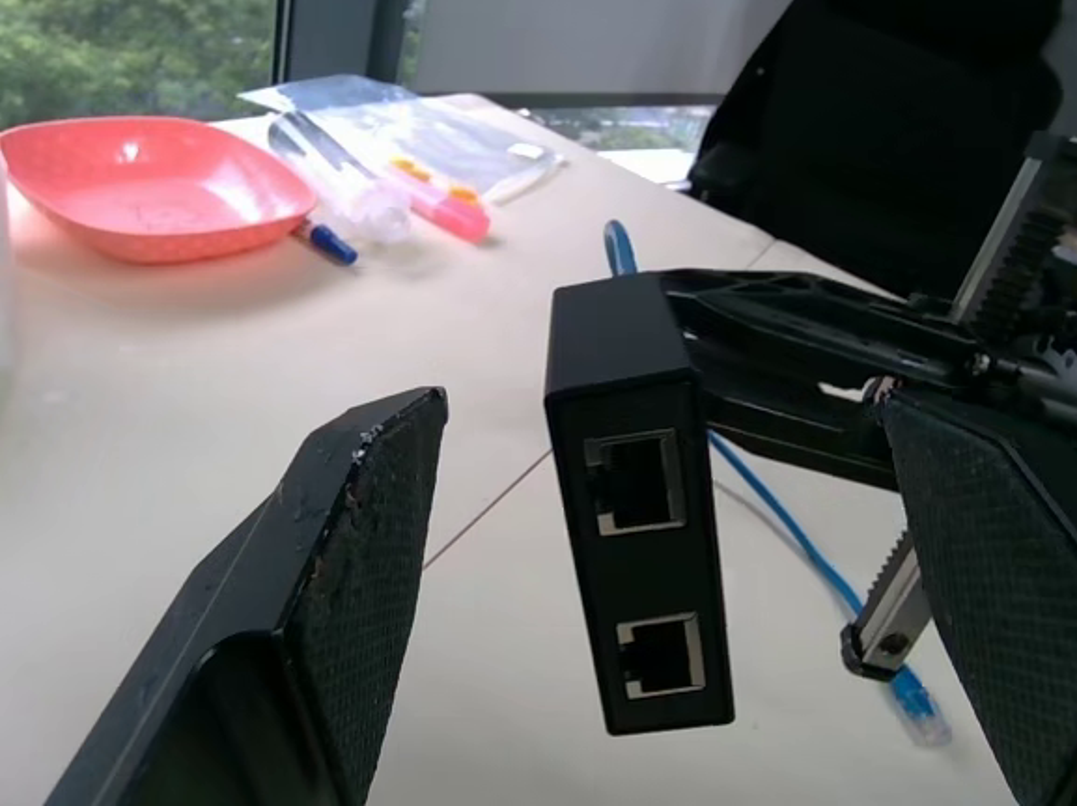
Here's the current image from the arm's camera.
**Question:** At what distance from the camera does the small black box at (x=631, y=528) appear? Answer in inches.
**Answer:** 4 in or so.

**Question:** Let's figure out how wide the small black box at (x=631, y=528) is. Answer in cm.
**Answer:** I'd estimate 2 cm.

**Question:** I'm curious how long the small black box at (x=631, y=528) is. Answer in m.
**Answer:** 0.07 m end to end.

